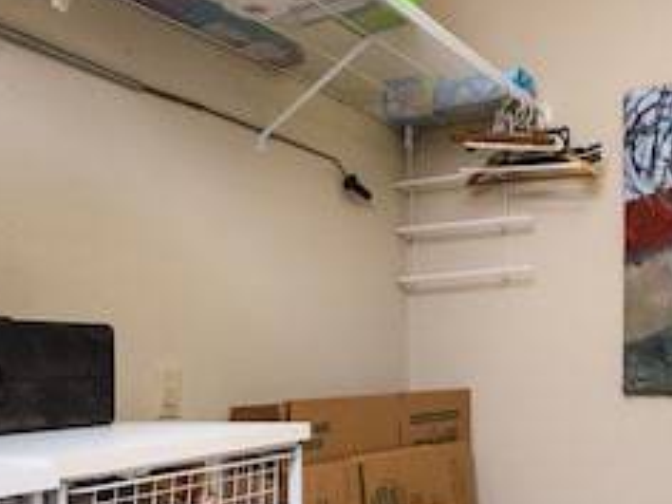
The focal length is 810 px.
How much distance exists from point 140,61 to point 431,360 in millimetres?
1386

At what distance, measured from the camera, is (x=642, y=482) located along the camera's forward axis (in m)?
2.29

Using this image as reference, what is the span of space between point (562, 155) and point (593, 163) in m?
0.10

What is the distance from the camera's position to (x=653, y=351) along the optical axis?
229 cm

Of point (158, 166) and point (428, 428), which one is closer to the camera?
point (158, 166)

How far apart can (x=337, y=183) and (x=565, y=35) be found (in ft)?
2.84

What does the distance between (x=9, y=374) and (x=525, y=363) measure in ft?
5.59

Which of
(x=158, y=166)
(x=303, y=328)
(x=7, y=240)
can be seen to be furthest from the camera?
(x=303, y=328)

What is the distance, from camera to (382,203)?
277cm

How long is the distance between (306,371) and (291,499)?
965 millimetres

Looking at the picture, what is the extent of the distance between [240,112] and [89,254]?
2.04ft

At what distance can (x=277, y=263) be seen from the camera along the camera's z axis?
7.50ft

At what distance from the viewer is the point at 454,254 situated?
2.75 m

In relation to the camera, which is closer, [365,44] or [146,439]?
[146,439]

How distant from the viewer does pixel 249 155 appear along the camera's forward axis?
7.28ft

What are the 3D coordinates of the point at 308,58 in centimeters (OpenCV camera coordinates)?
(-6, -49, 216)

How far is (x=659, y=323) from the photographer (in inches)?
90.3

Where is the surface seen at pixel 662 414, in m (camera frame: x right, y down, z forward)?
(0.97, 0.48, 2.28)

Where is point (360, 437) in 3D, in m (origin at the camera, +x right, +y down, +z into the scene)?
(0.07, 0.50, 2.13)

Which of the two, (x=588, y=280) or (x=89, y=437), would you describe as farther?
(x=588, y=280)

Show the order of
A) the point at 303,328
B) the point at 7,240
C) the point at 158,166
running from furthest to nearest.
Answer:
1. the point at 303,328
2. the point at 158,166
3. the point at 7,240

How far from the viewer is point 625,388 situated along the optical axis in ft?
7.66

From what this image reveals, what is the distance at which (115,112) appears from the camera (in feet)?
6.09
